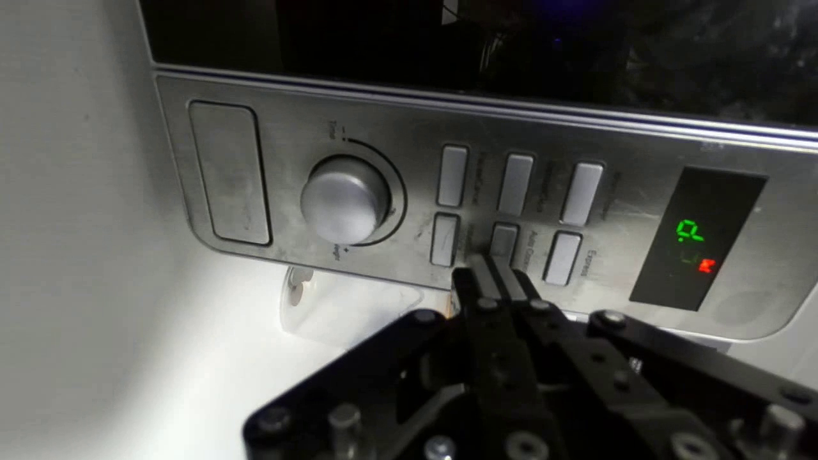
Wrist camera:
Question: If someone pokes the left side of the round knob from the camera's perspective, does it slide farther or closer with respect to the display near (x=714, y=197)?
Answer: Closer

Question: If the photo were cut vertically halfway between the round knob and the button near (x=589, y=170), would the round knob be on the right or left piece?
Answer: Left

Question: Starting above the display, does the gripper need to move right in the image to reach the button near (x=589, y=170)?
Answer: No

